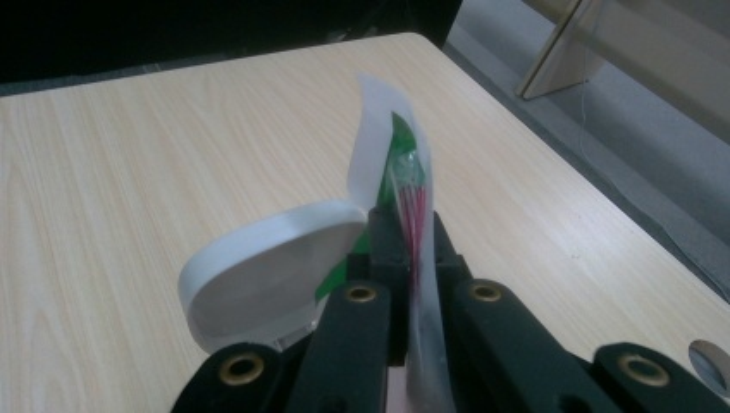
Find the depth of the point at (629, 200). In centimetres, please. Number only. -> 144.8
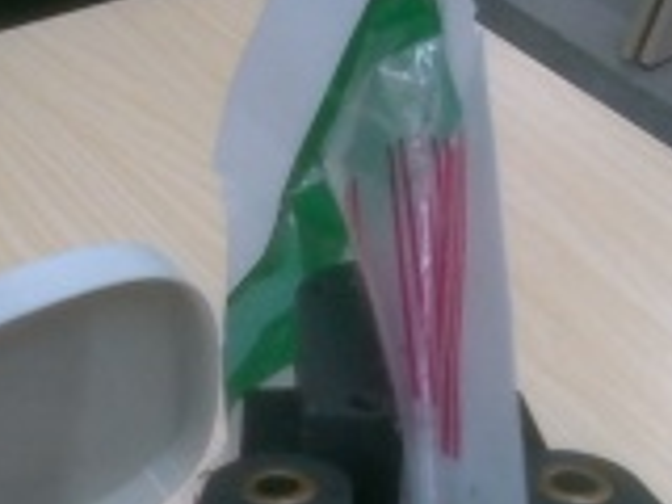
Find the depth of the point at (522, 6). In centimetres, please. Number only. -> 194.7
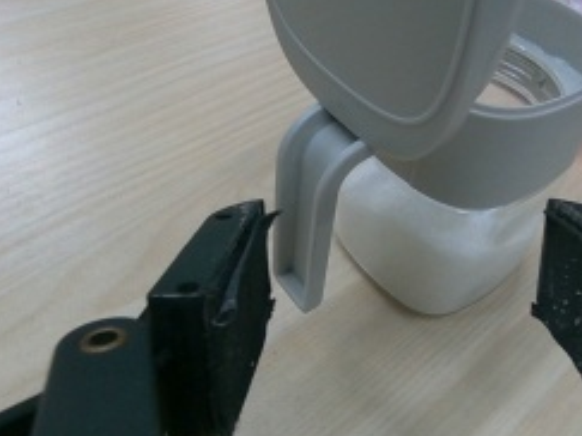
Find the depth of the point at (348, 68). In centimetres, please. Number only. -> 12.3
